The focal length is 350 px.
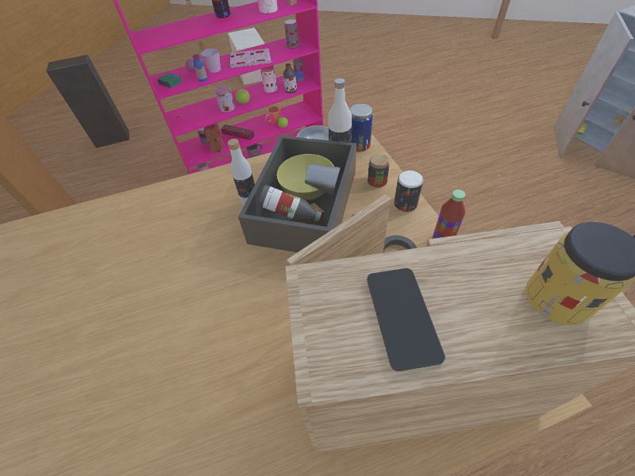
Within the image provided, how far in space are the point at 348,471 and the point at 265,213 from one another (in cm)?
72.8

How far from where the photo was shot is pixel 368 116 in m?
1.200

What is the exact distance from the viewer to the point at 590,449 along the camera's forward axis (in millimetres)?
1213

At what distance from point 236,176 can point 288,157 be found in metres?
0.251

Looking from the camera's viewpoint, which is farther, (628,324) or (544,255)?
(544,255)

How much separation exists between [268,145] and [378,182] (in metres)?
1.408

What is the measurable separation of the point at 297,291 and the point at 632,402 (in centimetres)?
150.7

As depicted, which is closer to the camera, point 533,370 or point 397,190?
point 533,370

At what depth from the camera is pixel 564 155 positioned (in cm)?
217.5

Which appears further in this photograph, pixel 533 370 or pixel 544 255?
pixel 544 255

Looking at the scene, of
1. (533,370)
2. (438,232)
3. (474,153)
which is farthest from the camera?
(474,153)

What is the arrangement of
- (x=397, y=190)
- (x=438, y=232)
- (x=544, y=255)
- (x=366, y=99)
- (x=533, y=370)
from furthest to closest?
1. (x=366, y=99)
2. (x=397, y=190)
3. (x=438, y=232)
4. (x=544, y=255)
5. (x=533, y=370)

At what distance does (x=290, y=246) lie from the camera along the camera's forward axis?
1012 mm

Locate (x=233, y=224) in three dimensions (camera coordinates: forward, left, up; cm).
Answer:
(111.1, 26.3, 4.1)

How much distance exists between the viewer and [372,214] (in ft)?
2.079

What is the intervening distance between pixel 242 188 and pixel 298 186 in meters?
0.199

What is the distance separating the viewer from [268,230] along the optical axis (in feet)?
3.212

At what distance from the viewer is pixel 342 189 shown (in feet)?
3.324

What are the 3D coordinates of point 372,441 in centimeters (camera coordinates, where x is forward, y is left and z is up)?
(68.1, -10.6, -39.2)

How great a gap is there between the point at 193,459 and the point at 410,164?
192.5cm

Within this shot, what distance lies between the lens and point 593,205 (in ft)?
6.259

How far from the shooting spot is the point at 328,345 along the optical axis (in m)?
0.474

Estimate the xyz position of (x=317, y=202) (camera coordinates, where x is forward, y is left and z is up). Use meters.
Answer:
(1.149, 0.001, 0.115)
